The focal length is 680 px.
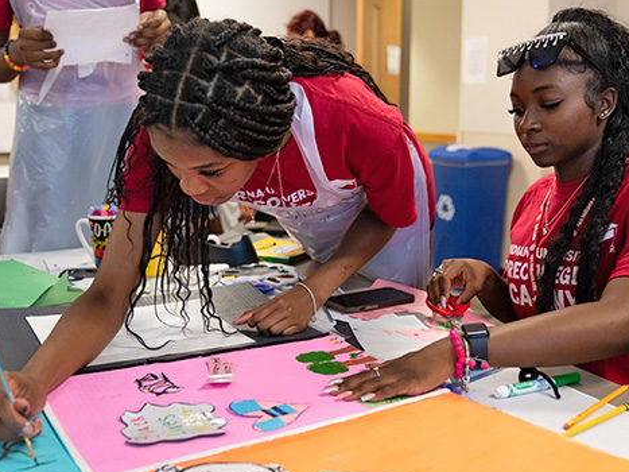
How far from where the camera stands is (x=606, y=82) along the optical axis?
3.37ft

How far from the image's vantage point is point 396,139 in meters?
1.13

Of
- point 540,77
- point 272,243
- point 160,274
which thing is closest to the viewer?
point 540,77

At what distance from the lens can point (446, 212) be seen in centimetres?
375

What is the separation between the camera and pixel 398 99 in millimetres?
4593

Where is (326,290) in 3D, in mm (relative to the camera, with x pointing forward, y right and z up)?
(1106, 20, -89)

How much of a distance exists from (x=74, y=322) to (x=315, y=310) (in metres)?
0.36

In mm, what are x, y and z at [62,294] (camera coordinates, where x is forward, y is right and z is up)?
(1165, -434, -101)

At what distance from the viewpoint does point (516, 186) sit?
3664 mm

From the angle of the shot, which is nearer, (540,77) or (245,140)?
(245,140)

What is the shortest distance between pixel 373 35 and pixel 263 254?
10.8ft

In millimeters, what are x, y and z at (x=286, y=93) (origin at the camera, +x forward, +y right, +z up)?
(933, -39, 195)

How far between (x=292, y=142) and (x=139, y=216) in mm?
267

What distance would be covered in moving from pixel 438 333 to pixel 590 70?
1.50ft

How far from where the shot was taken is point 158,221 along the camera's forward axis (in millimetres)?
1053

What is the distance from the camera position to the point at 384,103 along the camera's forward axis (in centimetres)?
122

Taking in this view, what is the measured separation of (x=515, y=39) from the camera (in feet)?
11.6

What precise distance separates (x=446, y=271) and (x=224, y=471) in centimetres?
62

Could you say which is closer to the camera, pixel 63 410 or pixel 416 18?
pixel 63 410

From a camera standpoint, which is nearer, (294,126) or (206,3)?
(294,126)

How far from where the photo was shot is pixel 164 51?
854mm

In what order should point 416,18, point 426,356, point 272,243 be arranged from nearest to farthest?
1. point 426,356
2. point 272,243
3. point 416,18

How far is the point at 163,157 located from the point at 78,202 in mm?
961
